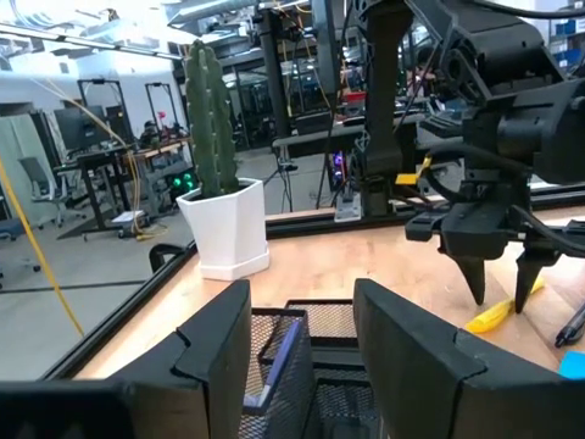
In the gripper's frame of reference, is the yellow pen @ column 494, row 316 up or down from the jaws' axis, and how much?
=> down 17.3 cm
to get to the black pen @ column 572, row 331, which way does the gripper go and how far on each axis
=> right 27.4 cm; down 16.0 cm; forward 20.9 cm
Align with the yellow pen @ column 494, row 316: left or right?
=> right
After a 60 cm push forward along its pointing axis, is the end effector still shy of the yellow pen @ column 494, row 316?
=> no
